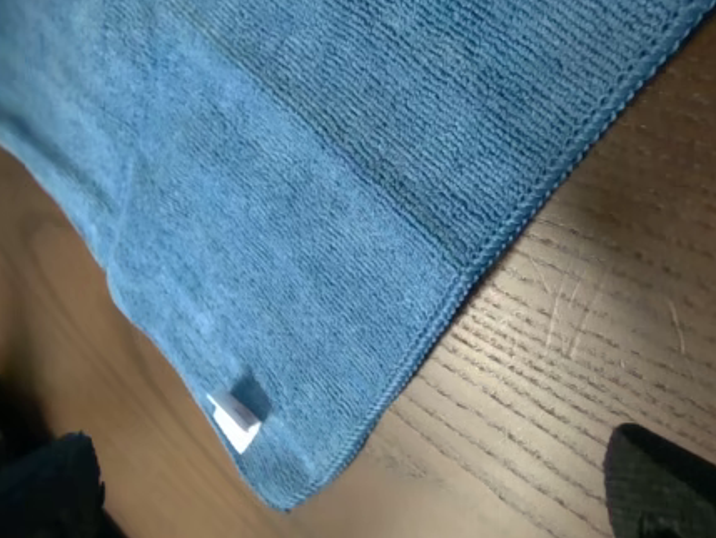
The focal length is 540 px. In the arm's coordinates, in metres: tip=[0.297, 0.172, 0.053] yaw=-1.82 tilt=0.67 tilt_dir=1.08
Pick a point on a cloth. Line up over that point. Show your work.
Cloth: at (299, 137)
Spot straight below the gripper: (492, 349)
Offset right in the image ≈ -0.065 m
Offset up in the image ≈ 0.054 m
Image right, in the arm's axes = (cos(yaw), sin(yaw)) = (cos(-1.82), sin(-1.82)) = (-0.247, -0.969)
Image up, in the arm's axes = (-sin(yaw), cos(yaw)) = (0.969, -0.247)
Move = offset right × image right + offset up × image up = -0.065 × (-0.247, -0.969) + 0.054 × (0.969, -0.247) = (0.068, 0.050) m
New position = tip + move = (0.297, 0.172) + (0.068, 0.050) = (0.365, 0.222) m
Length of the move = √(0.068² + 0.050²) = 0.084 m
Lined up to begin with (within 0.02 m)? 0.084 ≥ 0.02, so no
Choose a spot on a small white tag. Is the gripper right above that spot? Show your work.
Small white tag: at (239, 425)
Spot straight below the gripper: (492, 349)
Offset right in the image ≈ -0.099 m
Offset up in the image ≈ -0.059 m
Image right, in the arm's axes = (cos(yaw), sin(yaw)) = (cos(-1.82), sin(-1.82)) = (-0.247, -0.969)
Image up, in the arm's axes = (-sin(yaw), cos(yaw)) = (0.969, -0.247)
Move = offset right × image right + offset up × image up = -0.099 × (-0.247, -0.969) + (-0.059) × (0.969, -0.247) = (-0.033, 0.111) m
New position = tip + move = (0.297, 0.172) + (-0.033, 0.111) = (0.264, 0.283) m
Length of the move = √((-0.033)² + 0.111²) = 0.116 m
Lined up (within 0.02 m)? 0.116 ≥ 0.02, so no
